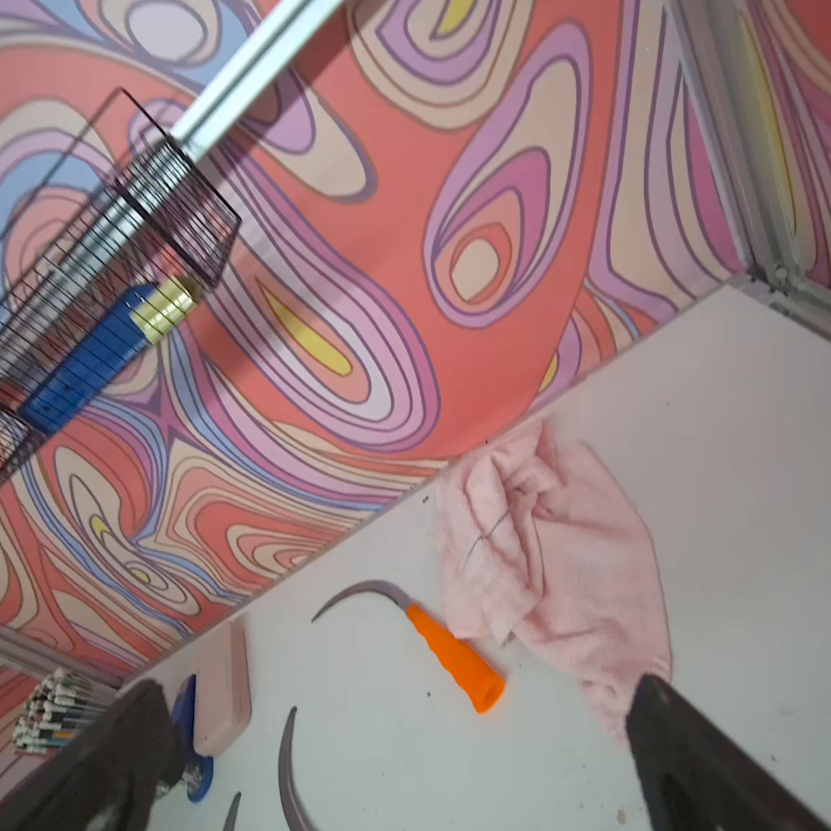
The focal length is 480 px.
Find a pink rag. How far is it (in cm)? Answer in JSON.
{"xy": [546, 547], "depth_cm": 44.6}
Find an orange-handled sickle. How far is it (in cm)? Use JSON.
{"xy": [475, 675], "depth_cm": 42.1}
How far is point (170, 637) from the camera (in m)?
0.855
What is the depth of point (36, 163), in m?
0.459
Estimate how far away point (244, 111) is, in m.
0.450
